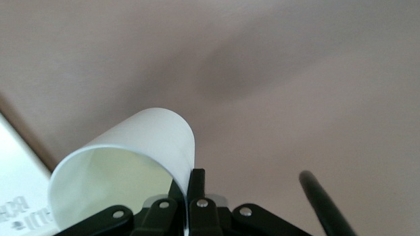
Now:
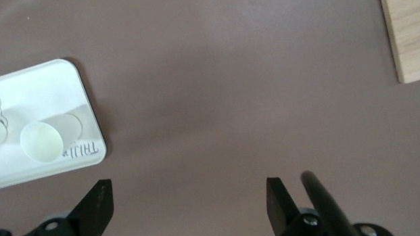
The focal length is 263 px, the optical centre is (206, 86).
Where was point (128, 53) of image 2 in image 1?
[64, 55]
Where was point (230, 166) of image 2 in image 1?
[272, 194]
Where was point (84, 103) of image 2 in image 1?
[21, 149]
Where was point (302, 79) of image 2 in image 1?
[373, 36]
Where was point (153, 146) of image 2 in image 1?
hidden
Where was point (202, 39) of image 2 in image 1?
[186, 2]
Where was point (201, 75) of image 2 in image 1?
[197, 66]
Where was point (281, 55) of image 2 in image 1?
[330, 1]
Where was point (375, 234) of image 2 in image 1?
on the gripper
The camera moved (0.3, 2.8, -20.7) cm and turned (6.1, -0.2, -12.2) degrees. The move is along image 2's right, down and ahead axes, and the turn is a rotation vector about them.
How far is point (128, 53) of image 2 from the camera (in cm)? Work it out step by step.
Same point in image 1: (64, 55)
Lens distortion: small
With the camera's turn undone = (64, 55) rotated by (-6.1, 0.2, 12.2) degrees = (74, 54)
Disparity in x = 74 − 128 = -54 px
Pixels from centre = 74 − 206 = -132 px
Depth = (focal length × move right − pixels from centre × move ahead) ÷ disparity = (263 × 0.3 − (-132) × (-20.7)) ÷ (-54) = (78.9 − 2732.4) ÷ (-54) = -2653.5 ÷ (-54) = 49.1 cm
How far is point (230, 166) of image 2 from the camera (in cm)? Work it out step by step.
Same point in image 1: (272, 194)
Lens distortion: small
With the camera's turn undone = (272, 194) rotated by (-6.1, 0.2, 12.2) degrees = (248, 241)
Disparity in y = 241 − 166 = 75 px
Pixels from centre = 241 − 86 = 155 px
Depth = (focal length × move down − pixels from centre × move ahead) ÷ disparity = (263 × 2.8 − 155 × (-20.7)) ÷ 75 = (736.4 − (-3208.5)) ÷ 75 = 3944.9 ÷ 75 = 52.6 cm
